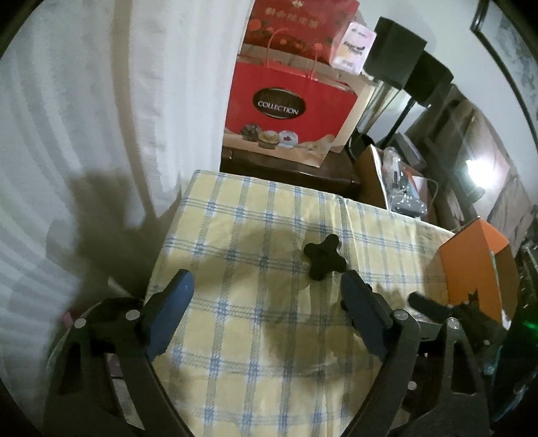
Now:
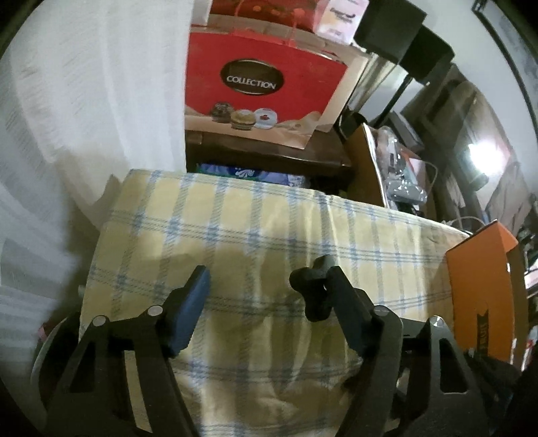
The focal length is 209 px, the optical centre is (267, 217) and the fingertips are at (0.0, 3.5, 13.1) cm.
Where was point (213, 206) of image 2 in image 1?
[268, 200]
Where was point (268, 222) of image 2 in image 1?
[306, 213]
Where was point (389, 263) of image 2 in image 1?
[391, 247]
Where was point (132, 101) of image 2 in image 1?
[192, 116]
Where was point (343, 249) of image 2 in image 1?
[357, 234]
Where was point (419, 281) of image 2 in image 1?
[415, 265]
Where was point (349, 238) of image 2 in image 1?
[361, 227]
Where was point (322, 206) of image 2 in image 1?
[341, 205]
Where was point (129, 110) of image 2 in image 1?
[186, 124]
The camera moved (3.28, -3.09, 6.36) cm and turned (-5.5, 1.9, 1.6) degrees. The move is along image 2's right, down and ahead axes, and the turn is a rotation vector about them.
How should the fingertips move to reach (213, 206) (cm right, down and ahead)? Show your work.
In image 1: (268, 200)
Lens distortion: small
With the camera's turn undone = (268, 200) rotated by (5.5, -1.9, -1.6) degrees = (260, 180)
Parallax in x = 260 - 213 = 47 px
Pixels from centre = 260 - 267 = -7 px
Depth = (focal length * move right - pixels from centre * move ahead) / parallax = (209 * 3.28 - (-7) * 6.36) / 47 = (685.52 - (-44.52)) / 47 = 730.04 / 47 = 15.5 cm
Right of the camera = (x - centre x) * depth / focal length = (213 - 267) * 15.5 / 209 = -4.0 cm
Down from the camera = (y - centre y) * depth / focal length = (206 - 217) * 15.5 / 209 = -0.8 cm
Offset = (right, down, depth) - fingertips = (-4.0, -0.8, 15.5) - (0.0, 3.5, 13.1) = (-4.0, -4.3, 2.4) cm
Would the fingertips close on that exact spot? no
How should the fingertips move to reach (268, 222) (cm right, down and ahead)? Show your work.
In image 1: (306, 213)
Lens distortion: small
With the camera's turn undone = (306, 213) rotated by (5.5, -1.9, -1.6) degrees = (299, 192)
Parallax in x = 299 - 268 = 31 px
Pixels from centre = 299 - 267 = 32 px
Depth = (focal length * move right - pixels from centre * move ahead) / parallax = (209 * 3.28 - 32 * 6.36) / 31 = (685.52 - 203.52) / 31 = 482 / 31 = 15.5 cm
Right of the camera = (x - centre x) * depth / focal length = (268 - 267) * 15.5 / 209 = 0.1 cm
Down from the camera = (y - centre y) * depth / focal length = (222 - 217) * 15.5 / 209 = 0.4 cm
Offset = (right, down, depth) - fingertips = (0.1, 0.4, 15.5) - (0.0, 3.5, 13.1) = (0.1, -3.1, 2.4) cm
Would the fingertips close on that exact spot? no
